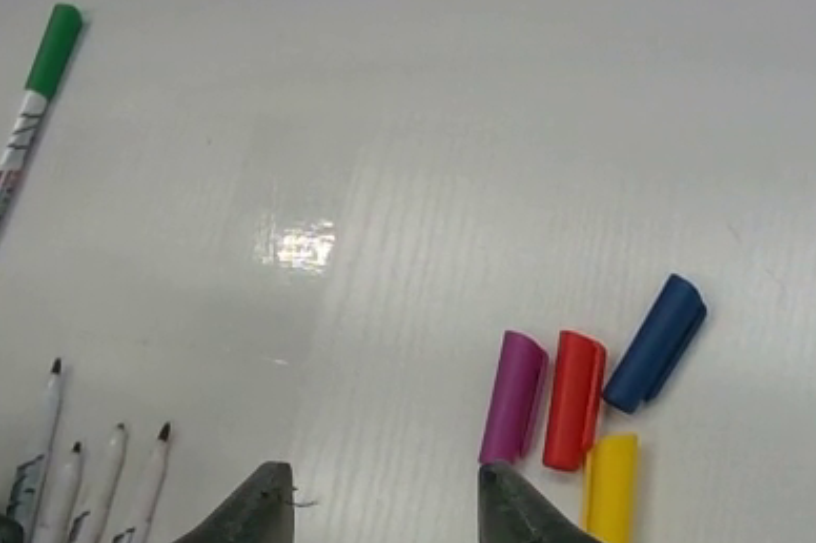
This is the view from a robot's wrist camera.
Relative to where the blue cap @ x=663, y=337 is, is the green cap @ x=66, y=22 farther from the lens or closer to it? farther
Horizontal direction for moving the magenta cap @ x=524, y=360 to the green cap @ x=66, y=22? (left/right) left
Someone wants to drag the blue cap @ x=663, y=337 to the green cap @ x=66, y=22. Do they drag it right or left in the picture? left
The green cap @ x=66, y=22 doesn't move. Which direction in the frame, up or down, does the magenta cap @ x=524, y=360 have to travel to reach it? up
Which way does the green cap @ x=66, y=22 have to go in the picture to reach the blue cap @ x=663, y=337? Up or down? down
